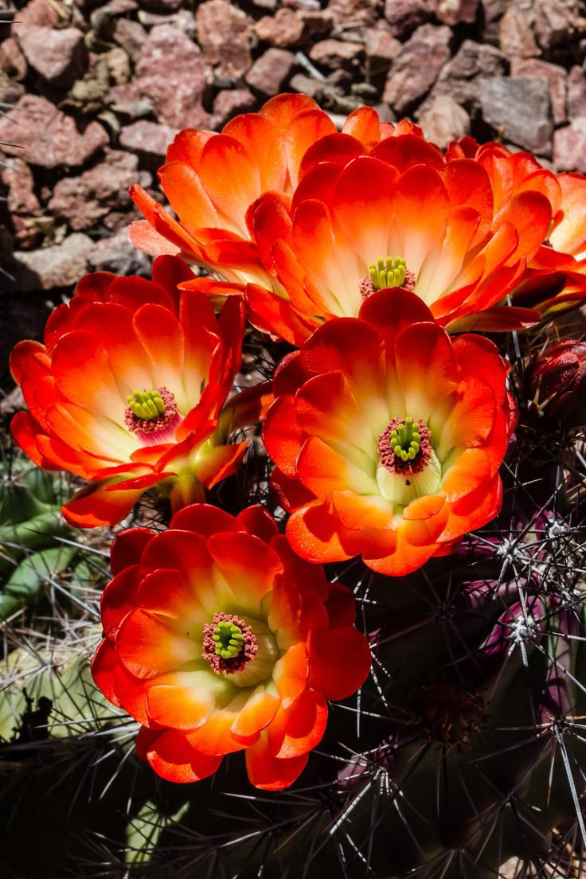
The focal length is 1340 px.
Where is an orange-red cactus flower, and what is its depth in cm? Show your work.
Location: (392, 235)
Endpoints: (255, 240), (548, 227)
Size in the image = √((548 - 255)² + (240 - 227)²) = 293 px
Physical size ≈ 5.7 cm
Distance from the camera = focal length · physical size / size in the image = 1340 · 5.7 / 293 = 26.1 cm
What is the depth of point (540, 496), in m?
0.299
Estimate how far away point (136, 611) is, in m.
0.253
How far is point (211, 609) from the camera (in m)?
0.268
